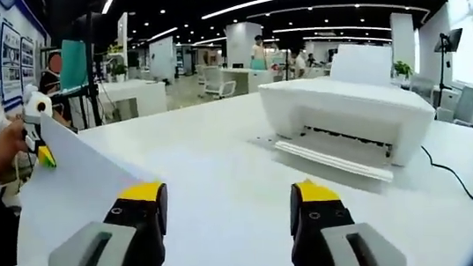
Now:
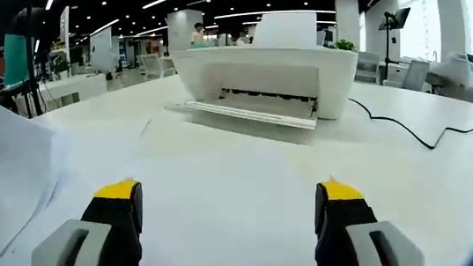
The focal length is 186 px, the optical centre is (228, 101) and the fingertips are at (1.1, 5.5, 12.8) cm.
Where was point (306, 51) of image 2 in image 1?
[391, 104]
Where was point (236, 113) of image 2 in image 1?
[322, 159]
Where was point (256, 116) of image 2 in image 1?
[342, 165]
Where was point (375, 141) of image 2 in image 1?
[433, 191]
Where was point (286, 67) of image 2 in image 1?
[372, 116]
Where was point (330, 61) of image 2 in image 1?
[413, 117]
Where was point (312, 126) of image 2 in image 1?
[390, 179]
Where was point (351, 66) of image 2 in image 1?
[428, 120]
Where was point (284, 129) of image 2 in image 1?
[364, 178]
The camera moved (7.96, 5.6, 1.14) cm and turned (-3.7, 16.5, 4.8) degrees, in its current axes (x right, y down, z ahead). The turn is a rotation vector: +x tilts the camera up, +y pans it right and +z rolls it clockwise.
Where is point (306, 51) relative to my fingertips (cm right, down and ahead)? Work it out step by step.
In image 1: (391, 104)
Lens distortion: too large to triangulate
Estimated depth ≈ 28.1 cm
Right of the camera ≈ 13.0 cm
Down from the camera ≈ -8.3 cm
Offset = (right, down, depth) − fingertips = (13.0, -8.3, 28.1) − (1.1, 5.5, 12.8) = (11.9, -13.8, 15.3) cm
Between the fingers? no
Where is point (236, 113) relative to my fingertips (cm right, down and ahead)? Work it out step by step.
In image 1: (322, 159)
Lens distortion: too large to triangulate
Estimated depth ≈ 33.6 cm
Right of the camera = (x − centre x) × depth ÷ focal length = (236 − 228) × 33.6 ÷ 186 = 1.4 cm
Down from the camera = (y − centre y) × depth ÷ focal length = (113 − 101) × 33.6 ÷ 186 = 2.2 cm
Offset = (right, down, depth) − fingertips = (1.4, 2.2, 33.6) − (1.1, 5.5, 12.8) = (0.3, -3.3, 20.8) cm
Between the fingers? no
